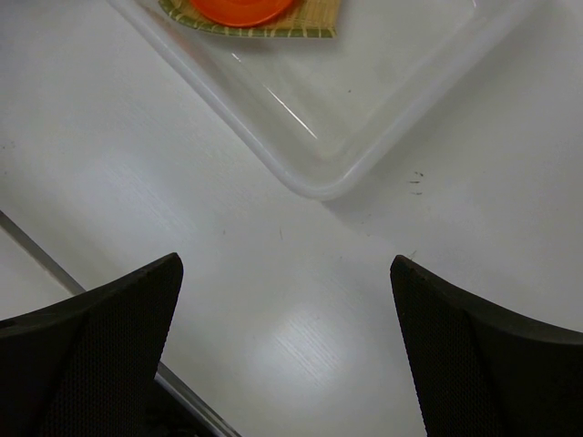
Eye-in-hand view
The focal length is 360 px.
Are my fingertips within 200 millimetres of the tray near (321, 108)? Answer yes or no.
No
